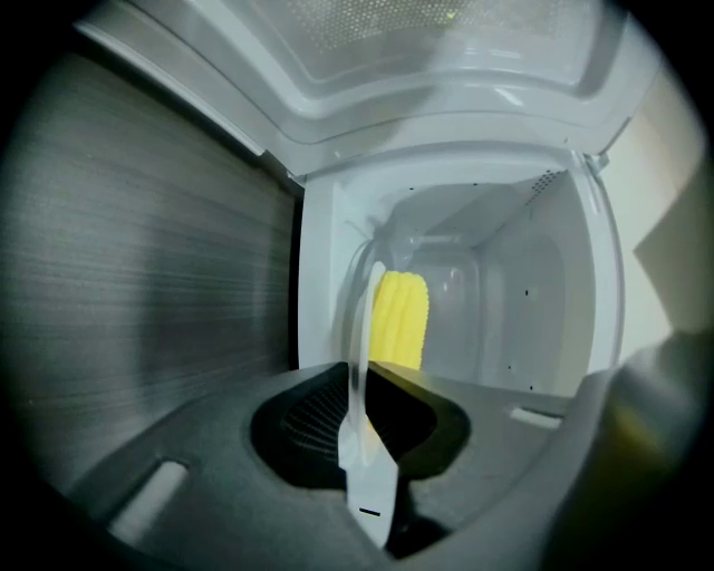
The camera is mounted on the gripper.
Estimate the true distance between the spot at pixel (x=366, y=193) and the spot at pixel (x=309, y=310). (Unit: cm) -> Roughly 10.5 centimeters.
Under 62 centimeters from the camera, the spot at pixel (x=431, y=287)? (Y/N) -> Y.
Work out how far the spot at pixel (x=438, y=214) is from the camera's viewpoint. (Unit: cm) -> Roughly 20.9 centimeters.
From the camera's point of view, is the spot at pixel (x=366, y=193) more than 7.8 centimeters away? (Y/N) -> Y.
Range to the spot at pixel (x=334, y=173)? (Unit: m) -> Roughly 0.112 meters.
